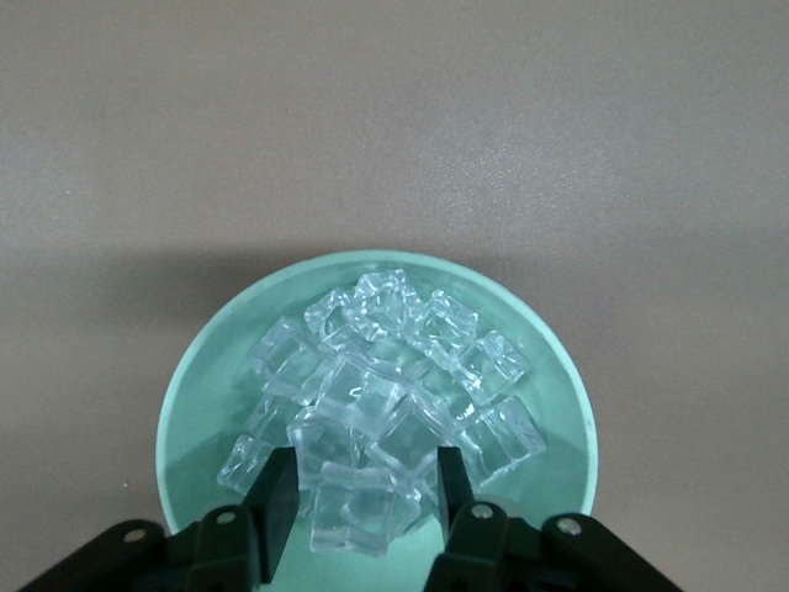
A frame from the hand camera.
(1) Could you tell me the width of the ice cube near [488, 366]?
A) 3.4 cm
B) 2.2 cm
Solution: B
